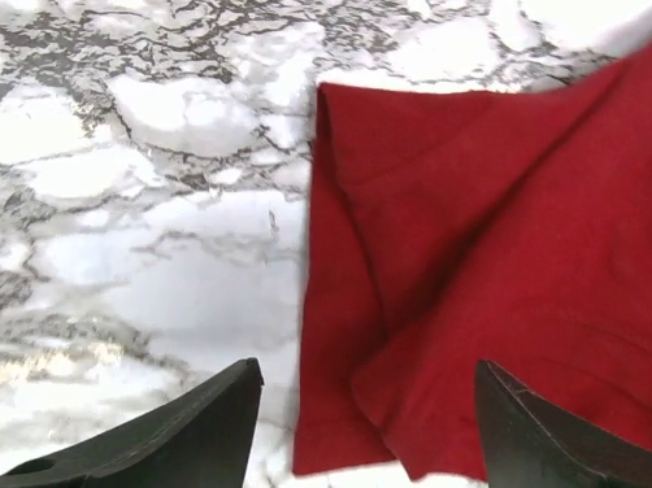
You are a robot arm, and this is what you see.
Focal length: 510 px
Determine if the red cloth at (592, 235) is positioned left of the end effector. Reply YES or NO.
NO.
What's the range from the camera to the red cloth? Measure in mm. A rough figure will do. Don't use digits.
One hundred ninety-four millimetres.
